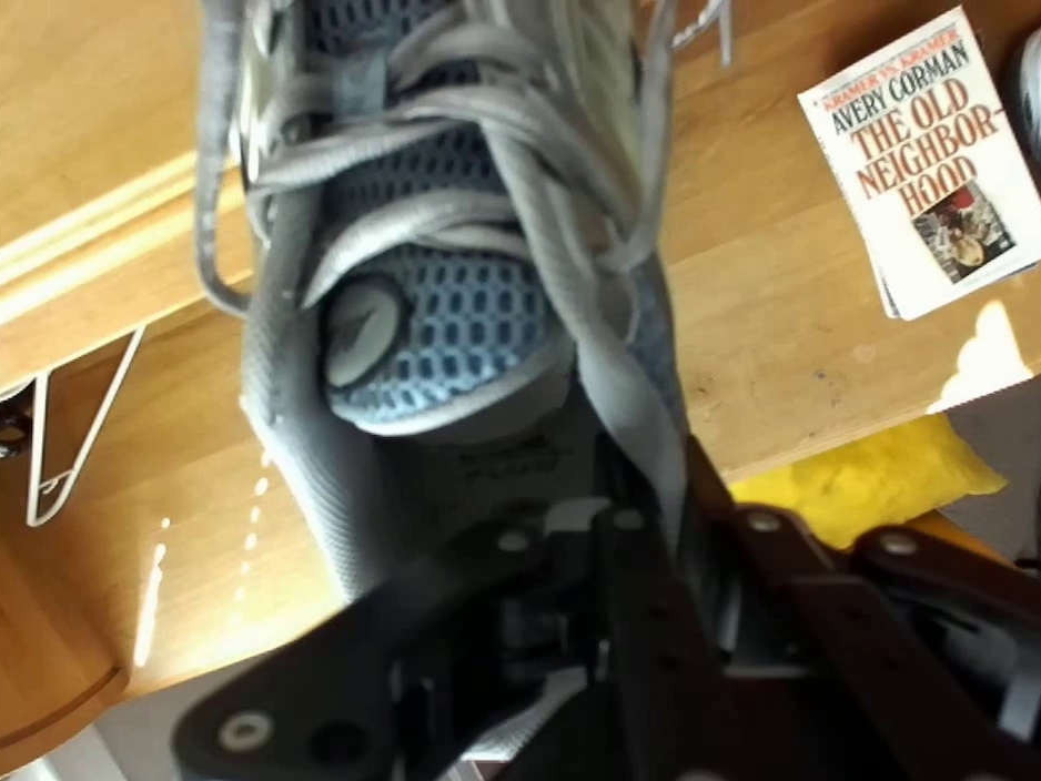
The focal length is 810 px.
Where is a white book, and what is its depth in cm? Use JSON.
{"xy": [906, 114], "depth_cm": 54.1}
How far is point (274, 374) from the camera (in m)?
0.139
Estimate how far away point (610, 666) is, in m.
0.088
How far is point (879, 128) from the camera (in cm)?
54.5
